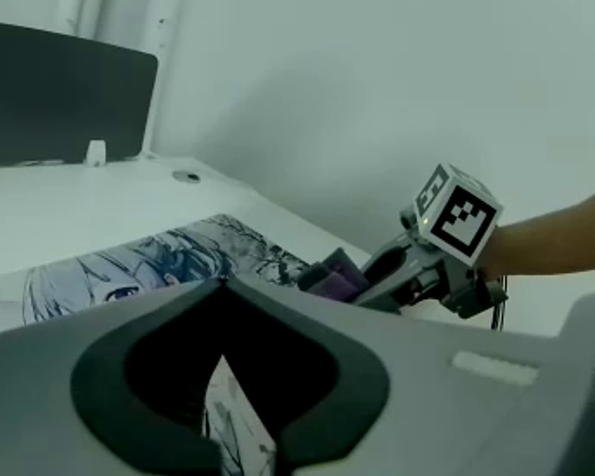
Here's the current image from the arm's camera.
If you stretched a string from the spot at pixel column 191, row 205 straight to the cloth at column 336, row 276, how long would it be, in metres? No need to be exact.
0.28

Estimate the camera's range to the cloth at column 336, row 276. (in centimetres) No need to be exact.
33

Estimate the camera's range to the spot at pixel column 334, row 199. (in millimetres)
605

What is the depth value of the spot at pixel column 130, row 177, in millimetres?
442

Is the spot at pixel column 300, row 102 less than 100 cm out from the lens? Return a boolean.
true

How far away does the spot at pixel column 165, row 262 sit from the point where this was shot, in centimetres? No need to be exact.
31

